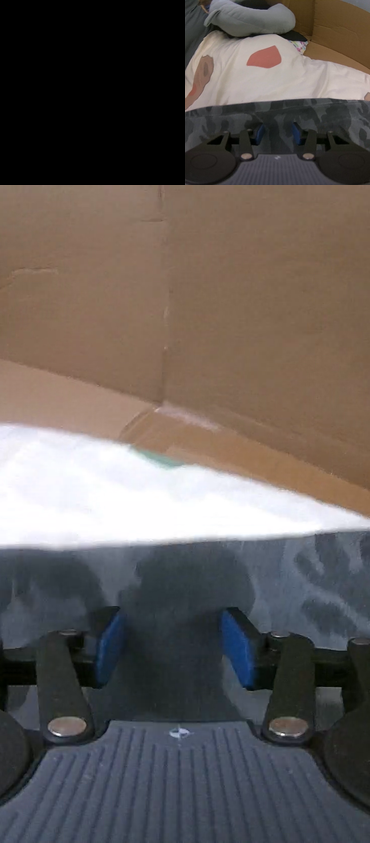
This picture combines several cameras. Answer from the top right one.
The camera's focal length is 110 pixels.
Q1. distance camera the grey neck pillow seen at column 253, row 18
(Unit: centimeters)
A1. About 19.0 cm.

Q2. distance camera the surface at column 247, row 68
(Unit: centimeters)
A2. About 19.9 cm.

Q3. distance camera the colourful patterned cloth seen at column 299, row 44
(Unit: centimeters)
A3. About 30.2 cm.

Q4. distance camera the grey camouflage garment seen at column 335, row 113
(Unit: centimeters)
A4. About 15.7 cm.

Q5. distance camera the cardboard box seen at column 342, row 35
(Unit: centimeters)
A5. About 28.6 cm.

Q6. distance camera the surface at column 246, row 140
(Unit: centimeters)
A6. About 7.6 cm.

